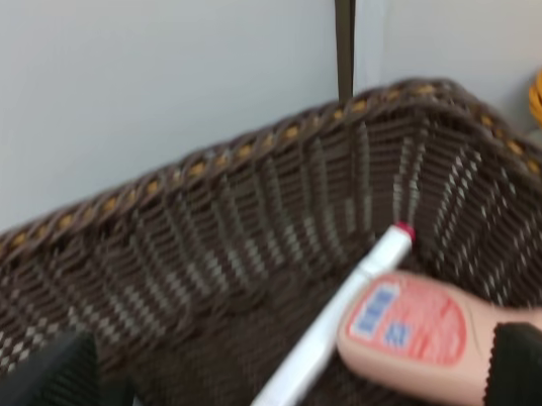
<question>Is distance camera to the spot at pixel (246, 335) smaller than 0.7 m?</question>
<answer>yes</answer>
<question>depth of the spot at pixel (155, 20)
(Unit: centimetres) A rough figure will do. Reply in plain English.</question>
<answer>Relative to the camera, the spot at pixel (155, 20) sits at a depth of 26 cm.</answer>
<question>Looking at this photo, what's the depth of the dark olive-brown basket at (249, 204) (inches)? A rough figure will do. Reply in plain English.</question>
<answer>Looking through the camera, the dark olive-brown basket at (249, 204) is about 12 in away.</answer>
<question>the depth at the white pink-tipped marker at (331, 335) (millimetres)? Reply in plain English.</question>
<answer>From the viewpoint of this photo, the white pink-tipped marker at (331, 335) is 292 mm away.</answer>
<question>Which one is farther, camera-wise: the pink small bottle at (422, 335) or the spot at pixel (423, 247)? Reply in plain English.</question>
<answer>Checking the pink small bottle at (422, 335) against the spot at pixel (423, 247), the farther from the camera turns out to be the spot at pixel (423, 247).</answer>
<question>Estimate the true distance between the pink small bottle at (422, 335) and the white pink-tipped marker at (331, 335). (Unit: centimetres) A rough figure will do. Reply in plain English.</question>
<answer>Going straight from the pink small bottle at (422, 335) to the white pink-tipped marker at (331, 335) covers 5 cm.</answer>
